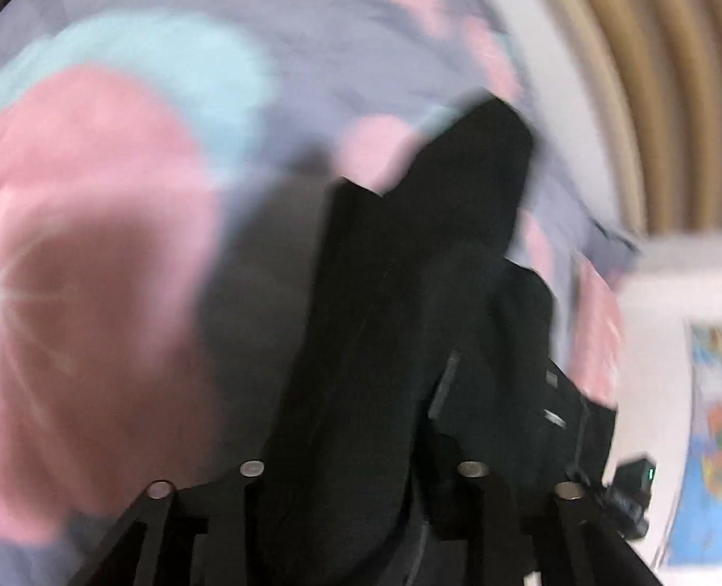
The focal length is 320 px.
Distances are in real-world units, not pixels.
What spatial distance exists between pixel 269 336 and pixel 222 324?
2.5cm

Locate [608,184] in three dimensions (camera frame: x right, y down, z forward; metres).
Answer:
(0.805, -0.380, 0.783)

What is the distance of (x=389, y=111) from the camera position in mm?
248

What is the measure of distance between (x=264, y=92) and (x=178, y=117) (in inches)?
2.26

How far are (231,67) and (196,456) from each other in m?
0.20

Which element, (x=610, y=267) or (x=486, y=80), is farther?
(x=610, y=267)

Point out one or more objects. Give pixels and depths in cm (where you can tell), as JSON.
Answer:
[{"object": "black jacket", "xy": [401, 332], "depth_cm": 10.4}, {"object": "grey flowered blanket", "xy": [88, 290]}, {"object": "pink pillow", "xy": [599, 332], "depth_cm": 70.9}, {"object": "slatted headboard", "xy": [687, 97]}]

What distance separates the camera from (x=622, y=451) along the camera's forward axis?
0.71 meters

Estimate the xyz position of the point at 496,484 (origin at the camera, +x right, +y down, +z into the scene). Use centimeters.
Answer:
(3.5, 4.9, 6.6)

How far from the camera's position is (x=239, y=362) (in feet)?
0.45

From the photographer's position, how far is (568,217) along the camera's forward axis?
762 millimetres

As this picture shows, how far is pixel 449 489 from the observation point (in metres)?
0.07

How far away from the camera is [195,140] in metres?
0.13

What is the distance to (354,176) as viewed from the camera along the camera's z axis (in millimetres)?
215

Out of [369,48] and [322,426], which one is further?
[369,48]

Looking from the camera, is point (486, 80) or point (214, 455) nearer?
point (214, 455)

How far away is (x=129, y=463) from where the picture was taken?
0.304 feet

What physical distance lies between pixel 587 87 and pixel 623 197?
1.406 feet
